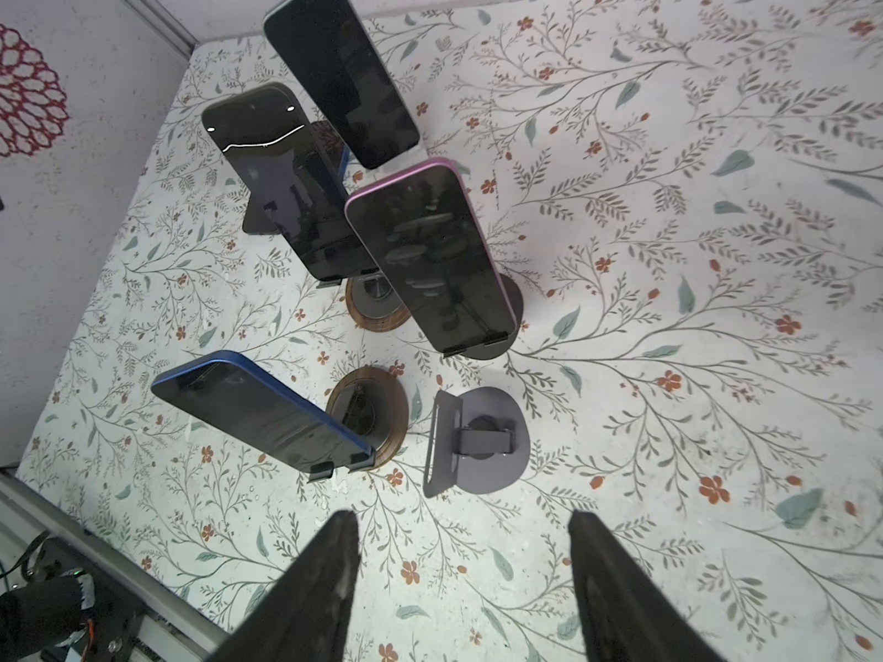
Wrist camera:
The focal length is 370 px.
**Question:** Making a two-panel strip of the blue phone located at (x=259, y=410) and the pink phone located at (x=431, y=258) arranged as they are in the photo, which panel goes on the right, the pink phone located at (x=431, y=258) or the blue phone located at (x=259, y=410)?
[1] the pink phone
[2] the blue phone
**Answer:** [1]

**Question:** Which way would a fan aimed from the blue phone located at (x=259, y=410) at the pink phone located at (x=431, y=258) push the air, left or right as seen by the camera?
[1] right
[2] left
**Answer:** [1]

